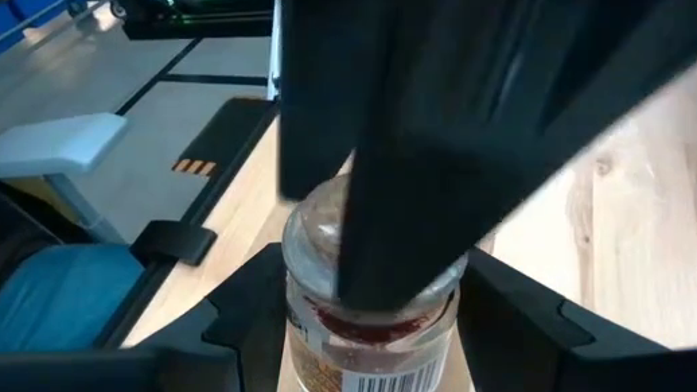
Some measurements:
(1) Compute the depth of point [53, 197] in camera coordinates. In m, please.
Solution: approximately 0.684m
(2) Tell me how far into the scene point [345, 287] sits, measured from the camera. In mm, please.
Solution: approximately 75mm
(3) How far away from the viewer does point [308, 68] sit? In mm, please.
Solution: approximately 110mm
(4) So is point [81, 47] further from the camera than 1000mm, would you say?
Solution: yes
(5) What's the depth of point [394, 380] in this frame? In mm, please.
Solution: approximately 95mm
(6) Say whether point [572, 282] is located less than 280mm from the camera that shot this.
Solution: yes
